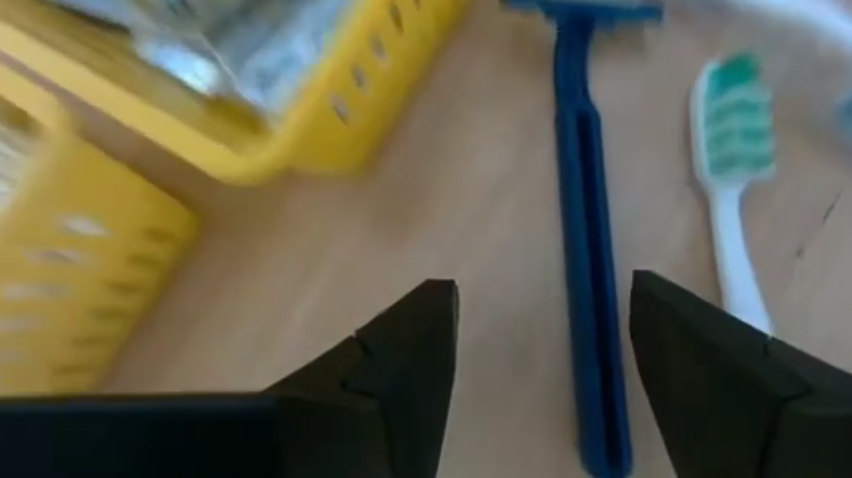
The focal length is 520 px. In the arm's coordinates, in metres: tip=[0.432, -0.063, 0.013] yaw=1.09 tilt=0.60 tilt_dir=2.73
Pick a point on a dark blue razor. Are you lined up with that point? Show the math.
Dark blue razor: at (588, 209)
Spot straight below the gripper: (539, 295)
Gap right in the picture ≈ 0.013 m
Gap up in the picture ≈ 0.021 m
Picture right, in the arm's axes = (cos(yaw), sin(yaw)) = (cos(1.09), sin(1.09)) = (0.462, 0.887)
Picture up, in the arm's axes = (-sin(yaw), cos(yaw)) = (-0.887, 0.462)
Move = gap right · picture right + gap up · picture up = 0.013 · (0.462, 0.887) + 0.021 · (-0.887, 0.462) = (-0.013, 0.021) m
Goal = tip + move = (0.432, -0.063) + (-0.013, 0.021) = (0.419, -0.042) m
Distance to move = √((-0.013)² + 0.021²) = 0.025 m
Lined up (within 0.02 m)? 0.025 ≥ 0.02, so no
